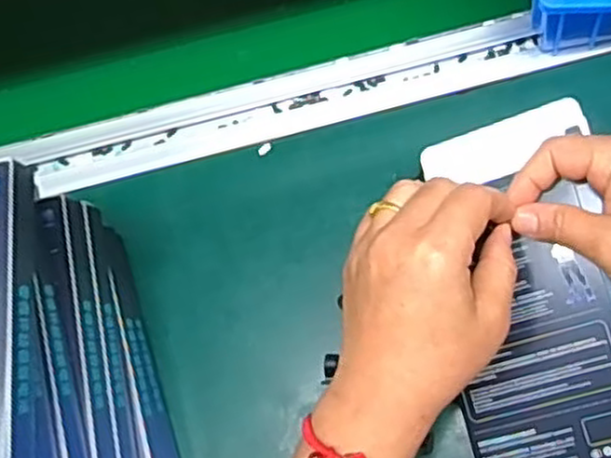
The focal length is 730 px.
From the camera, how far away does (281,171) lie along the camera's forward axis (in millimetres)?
469

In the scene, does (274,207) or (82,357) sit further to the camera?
(274,207)

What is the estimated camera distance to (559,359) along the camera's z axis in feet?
1.22

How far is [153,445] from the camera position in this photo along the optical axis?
41.3 centimetres

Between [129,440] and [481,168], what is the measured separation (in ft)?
0.76

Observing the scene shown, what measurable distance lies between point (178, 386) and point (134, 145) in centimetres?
16.0

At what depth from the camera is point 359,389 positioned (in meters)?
0.33

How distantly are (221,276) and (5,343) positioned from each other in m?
0.14

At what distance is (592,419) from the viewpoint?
0.36 m

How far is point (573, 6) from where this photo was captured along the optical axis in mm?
395

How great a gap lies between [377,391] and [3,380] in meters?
0.15

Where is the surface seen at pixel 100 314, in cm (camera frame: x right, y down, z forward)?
(-10.3, 4.5, 41.3)

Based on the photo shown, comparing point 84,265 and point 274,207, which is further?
point 274,207

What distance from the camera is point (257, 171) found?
0.47 m

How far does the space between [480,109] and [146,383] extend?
25.3 centimetres

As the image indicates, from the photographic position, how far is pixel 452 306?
0.32 metres

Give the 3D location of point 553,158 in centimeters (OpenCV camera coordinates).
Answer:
(12.7, -3.6, 36.0)

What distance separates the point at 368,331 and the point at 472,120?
181mm

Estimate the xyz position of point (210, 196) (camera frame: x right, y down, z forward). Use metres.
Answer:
(-0.054, -0.019, 0.472)

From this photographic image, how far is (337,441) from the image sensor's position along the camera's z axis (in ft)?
1.08
